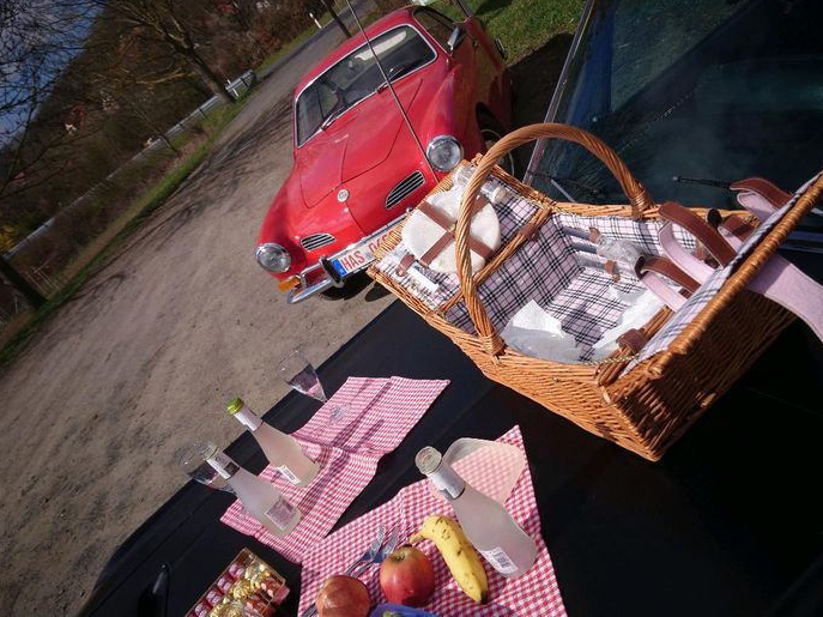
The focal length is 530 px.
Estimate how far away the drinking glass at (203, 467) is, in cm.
160.2
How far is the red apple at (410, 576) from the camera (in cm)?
114.7
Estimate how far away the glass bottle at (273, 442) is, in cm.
167.9
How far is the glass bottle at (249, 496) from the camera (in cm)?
157.7
